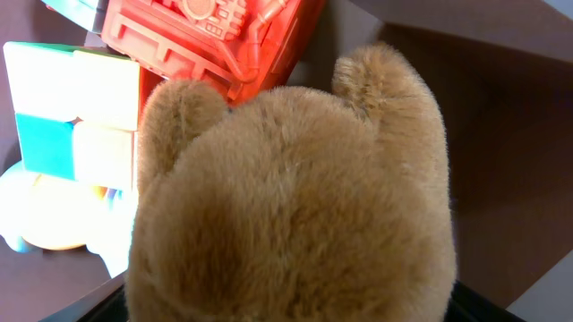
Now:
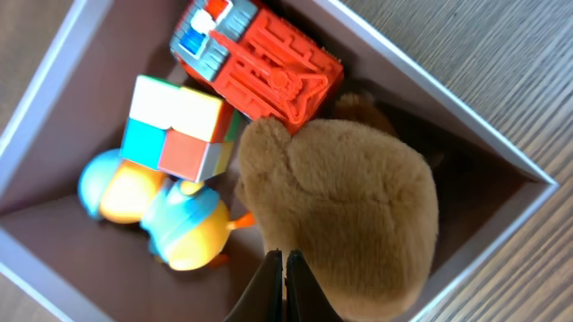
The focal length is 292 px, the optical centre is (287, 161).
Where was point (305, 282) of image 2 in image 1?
on the gripper
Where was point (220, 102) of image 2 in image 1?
[138, 66]
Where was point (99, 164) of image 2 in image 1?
[5, 182]
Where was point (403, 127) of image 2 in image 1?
[430, 61]
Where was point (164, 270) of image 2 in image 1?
hidden
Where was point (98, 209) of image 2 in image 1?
[24, 240]
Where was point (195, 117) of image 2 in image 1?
[108, 96]
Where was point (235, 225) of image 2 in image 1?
hidden
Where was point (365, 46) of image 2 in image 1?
out of view
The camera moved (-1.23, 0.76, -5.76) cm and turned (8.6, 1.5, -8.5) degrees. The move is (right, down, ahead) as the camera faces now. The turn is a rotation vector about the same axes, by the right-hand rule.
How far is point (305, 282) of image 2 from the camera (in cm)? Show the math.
In image 1: it moves with the camera, so can't triangulate
Estimated depth ≈ 7.0 cm
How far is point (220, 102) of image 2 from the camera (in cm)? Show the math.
In image 1: (138, 66)
Lens distortion: small
With the camera's turn undone = (138, 66) rotated by (-8.6, -1.5, 8.5) degrees = (147, 91)
Disparity in x = 147 - 220 = -73 px
Pixels from centre = 147 - 287 = -140 px
Depth = (focal length × move right - pixels from centre × move ahead) / disparity = (292 × (-1.23) - (-140) × (-5.76)) / (-73) = (-359.16 - 806.4) / (-73) = -1165.56 / (-73) = 16.0 cm
